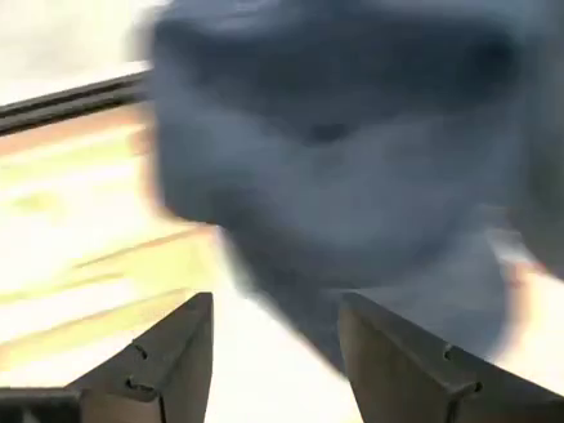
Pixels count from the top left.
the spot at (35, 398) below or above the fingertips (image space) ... below
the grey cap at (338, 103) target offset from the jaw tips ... 50 mm to the right, 44 mm up, 174 mm forward
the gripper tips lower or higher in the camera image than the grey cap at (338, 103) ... lower
